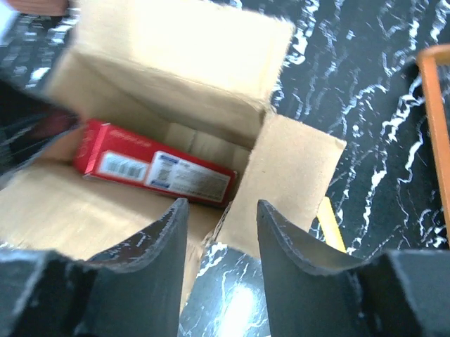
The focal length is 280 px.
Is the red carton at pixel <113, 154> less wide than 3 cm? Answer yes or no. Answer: no
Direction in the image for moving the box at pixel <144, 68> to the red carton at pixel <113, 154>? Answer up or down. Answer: down
